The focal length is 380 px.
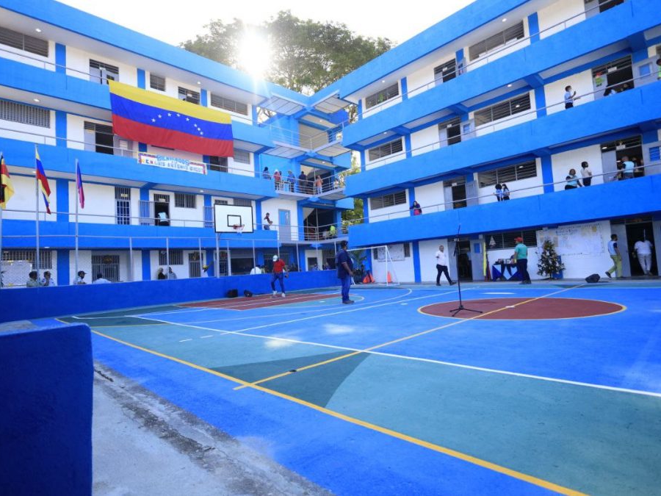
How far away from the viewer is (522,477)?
8.15 feet

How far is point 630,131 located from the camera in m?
15.9

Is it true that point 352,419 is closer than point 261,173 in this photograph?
Yes

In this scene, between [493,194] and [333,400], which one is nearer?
[333,400]

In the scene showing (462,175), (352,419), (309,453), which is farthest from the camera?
(462,175)

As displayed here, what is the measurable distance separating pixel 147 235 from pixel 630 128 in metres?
23.1

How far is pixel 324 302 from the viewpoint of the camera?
14177mm

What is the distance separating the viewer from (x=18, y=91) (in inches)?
679

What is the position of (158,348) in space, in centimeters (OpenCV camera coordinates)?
(-323, 189, 701)

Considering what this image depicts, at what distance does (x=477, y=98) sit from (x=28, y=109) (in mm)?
22865

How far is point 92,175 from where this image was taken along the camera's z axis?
751 inches

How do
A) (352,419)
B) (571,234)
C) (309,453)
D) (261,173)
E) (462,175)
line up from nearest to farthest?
(309,453) → (352,419) → (571,234) → (462,175) → (261,173)

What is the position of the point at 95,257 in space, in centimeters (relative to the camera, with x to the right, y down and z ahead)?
(-1245, 51, 1977)

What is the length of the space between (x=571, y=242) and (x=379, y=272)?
11429mm

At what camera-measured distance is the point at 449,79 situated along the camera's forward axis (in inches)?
875

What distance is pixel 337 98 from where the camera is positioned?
28003 mm

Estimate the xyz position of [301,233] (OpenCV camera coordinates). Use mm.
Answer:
(-2411, -1199, 30973)

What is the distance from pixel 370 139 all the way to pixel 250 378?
2264 cm

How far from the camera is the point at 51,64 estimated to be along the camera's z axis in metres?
18.6

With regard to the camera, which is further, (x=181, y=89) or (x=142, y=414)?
(x=181, y=89)

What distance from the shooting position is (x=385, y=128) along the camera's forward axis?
23.6 m

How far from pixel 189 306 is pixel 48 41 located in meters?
16.1

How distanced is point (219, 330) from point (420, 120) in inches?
733
